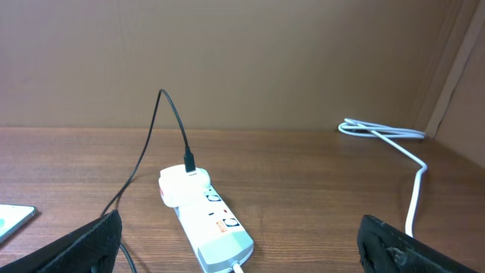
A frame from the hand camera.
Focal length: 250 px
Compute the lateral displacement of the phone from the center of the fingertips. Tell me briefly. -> Roughly 31.2 cm to the left for the phone.
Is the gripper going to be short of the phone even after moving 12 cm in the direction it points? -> Yes.
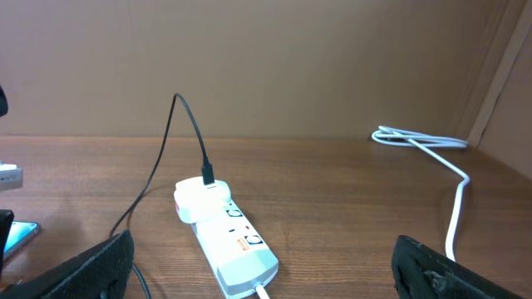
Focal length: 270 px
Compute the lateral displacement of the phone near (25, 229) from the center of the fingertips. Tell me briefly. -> Roughly 30.0 cm to the left for the phone near (25, 229).
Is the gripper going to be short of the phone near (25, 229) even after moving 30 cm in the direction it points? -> No.
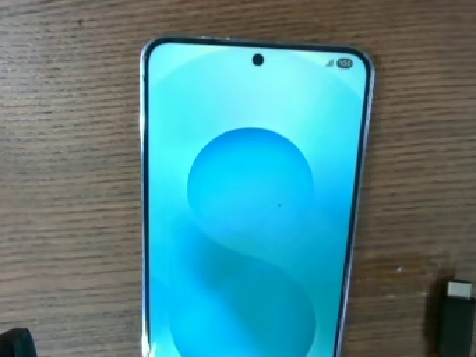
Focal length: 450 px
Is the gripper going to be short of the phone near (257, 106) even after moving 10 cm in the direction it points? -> No.
